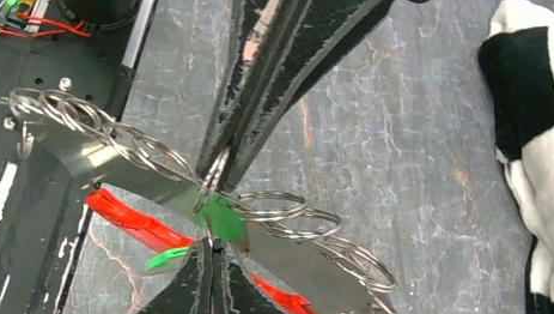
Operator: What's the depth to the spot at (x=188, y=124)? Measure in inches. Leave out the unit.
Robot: 17.3
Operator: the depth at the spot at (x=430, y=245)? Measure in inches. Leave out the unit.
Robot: 19.7
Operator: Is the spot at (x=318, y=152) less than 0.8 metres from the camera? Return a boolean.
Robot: true
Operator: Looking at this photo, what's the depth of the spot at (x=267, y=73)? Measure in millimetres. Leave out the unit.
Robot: 128
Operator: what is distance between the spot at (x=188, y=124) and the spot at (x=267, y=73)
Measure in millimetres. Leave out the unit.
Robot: 320
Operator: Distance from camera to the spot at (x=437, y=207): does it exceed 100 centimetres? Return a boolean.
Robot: false
